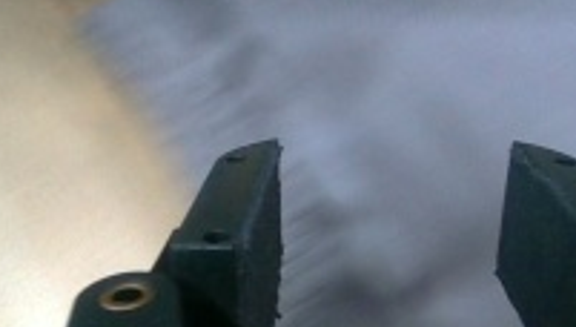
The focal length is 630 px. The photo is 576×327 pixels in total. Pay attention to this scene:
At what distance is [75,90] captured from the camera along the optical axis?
19.4cm

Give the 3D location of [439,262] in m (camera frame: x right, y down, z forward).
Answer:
(0.034, 0.022, 0.138)

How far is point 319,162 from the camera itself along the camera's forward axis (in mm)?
167

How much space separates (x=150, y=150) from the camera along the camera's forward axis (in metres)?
0.177

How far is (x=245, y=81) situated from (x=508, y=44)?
0.261ft

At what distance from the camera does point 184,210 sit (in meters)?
0.164

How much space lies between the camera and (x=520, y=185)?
0.092 metres

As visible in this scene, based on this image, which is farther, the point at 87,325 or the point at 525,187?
the point at 525,187

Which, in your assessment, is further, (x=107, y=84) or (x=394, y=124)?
(x=107, y=84)

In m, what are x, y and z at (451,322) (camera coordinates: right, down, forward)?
(0.036, 0.035, 0.135)

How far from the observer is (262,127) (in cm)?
17.7

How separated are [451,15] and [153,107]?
95 millimetres

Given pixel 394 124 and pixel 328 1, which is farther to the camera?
pixel 328 1

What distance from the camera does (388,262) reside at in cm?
13.6

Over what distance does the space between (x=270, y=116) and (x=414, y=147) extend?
0.137ft

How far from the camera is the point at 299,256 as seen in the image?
0.482 ft

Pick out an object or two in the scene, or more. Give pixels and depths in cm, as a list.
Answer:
- ribbed cuff (299, 179): 16.5 cm
